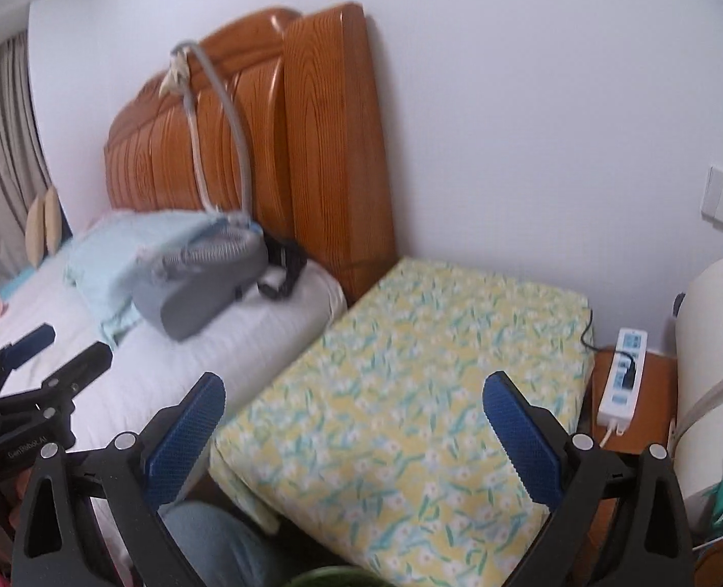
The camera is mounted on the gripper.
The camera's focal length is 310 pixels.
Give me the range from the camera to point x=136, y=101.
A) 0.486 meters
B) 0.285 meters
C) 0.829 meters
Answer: C
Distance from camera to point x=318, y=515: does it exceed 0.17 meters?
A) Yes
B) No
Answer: A
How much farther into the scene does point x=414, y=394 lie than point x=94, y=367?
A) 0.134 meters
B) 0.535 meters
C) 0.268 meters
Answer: C
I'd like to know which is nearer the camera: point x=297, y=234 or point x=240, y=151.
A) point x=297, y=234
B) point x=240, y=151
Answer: B
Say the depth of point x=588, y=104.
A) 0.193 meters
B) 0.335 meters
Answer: B
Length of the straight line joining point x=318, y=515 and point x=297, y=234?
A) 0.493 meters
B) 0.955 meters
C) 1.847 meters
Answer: A
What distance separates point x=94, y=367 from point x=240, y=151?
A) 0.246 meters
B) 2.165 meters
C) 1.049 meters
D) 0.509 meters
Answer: D
